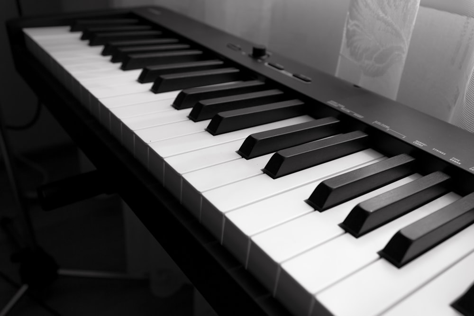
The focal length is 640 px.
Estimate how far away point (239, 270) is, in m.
0.369
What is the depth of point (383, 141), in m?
0.453
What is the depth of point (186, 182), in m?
0.404
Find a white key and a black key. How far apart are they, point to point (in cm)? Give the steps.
White key: pixel (269, 187), depth ≈ 40.0 cm
Black key: pixel (395, 203), depth ≈ 37.7 cm
Difference in the image plane ≈ 7.3 cm
Depth difference = 40.0 - 37.7 = 2.3 cm
Total distance = √(difference in the image plane² + depth difference²) = √(7.3² + 2.3²) = 7.7 cm
